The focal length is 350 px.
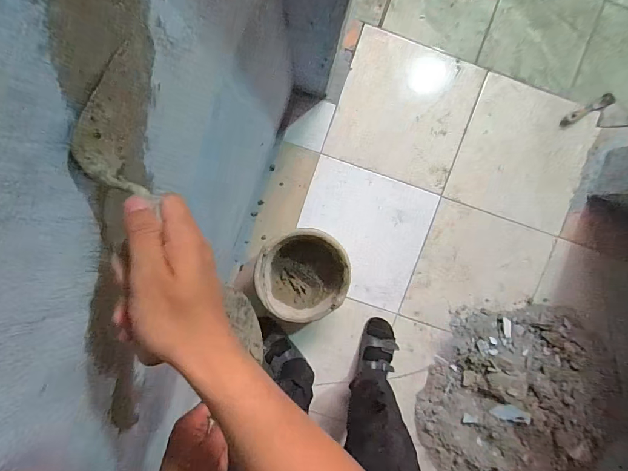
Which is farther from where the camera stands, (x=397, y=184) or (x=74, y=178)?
(x=397, y=184)

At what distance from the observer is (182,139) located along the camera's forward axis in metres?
0.427

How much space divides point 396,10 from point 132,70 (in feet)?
3.445

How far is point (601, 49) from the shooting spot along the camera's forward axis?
109.6cm

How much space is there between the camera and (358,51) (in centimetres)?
108.1

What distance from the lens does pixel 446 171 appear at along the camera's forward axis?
43.93 inches

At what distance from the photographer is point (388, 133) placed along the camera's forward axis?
3.598ft

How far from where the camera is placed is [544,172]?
1.136m

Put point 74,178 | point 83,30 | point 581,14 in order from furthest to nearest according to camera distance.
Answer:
point 581,14 > point 74,178 > point 83,30

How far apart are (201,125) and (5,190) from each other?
11.48 inches

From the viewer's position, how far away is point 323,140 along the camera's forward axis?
3.584 feet

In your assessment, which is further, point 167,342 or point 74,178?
point 74,178

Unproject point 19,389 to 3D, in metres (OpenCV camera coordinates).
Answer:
(-0.249, 0.130, 0.290)

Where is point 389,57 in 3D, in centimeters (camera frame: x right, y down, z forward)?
(23.0, -54.6, 108.6)

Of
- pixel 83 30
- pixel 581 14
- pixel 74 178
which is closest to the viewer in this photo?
pixel 83 30

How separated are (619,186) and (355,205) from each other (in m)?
0.778

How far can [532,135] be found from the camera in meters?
1.131

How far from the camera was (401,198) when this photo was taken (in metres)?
1.104

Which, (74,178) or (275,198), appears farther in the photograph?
(275,198)

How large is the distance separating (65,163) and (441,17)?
118.7 cm

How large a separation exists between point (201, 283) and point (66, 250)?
0.132 meters

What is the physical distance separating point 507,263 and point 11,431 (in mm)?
1255

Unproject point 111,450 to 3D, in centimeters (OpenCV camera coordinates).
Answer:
(-34.1, 36.2, 57.8)
